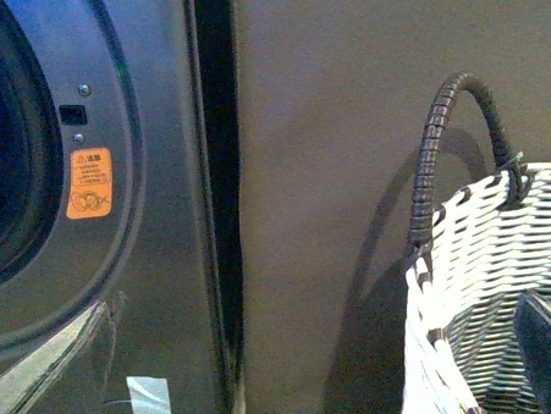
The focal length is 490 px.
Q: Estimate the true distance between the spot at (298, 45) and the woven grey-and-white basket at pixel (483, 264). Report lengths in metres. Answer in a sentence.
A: Taking depth into account, the spot at (298, 45) and the woven grey-and-white basket at pixel (483, 264) are 0.222 m apart.
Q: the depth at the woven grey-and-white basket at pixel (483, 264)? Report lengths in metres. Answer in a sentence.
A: Relative to the camera, the woven grey-and-white basket at pixel (483, 264) sits at a depth of 0.387 m.
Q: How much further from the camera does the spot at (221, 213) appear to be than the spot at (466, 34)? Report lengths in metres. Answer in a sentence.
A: The depth offset of the spot at (221, 213) relative to the spot at (466, 34) is 0.091 m.
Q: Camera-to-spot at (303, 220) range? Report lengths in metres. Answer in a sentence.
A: The spot at (303, 220) sits 0.421 m from the camera.
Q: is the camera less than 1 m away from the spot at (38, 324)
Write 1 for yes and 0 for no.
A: 1
